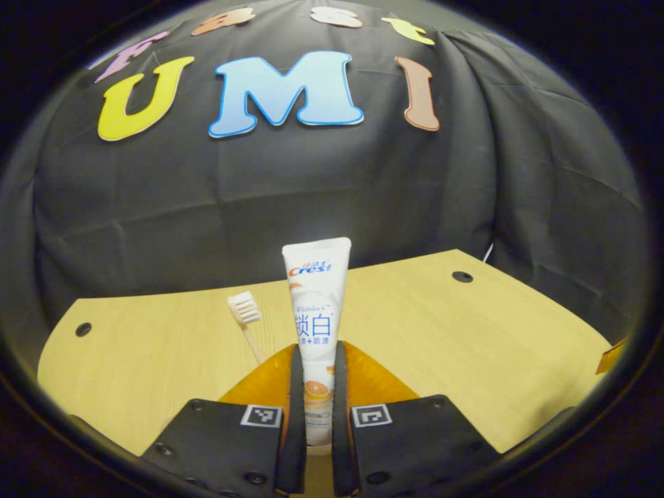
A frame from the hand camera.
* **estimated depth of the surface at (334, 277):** 13.6 centimeters
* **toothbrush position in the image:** (245, 311)
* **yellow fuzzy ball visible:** N
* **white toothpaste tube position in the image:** (317, 311)
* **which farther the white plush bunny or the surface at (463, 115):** no white plush bunny in this image
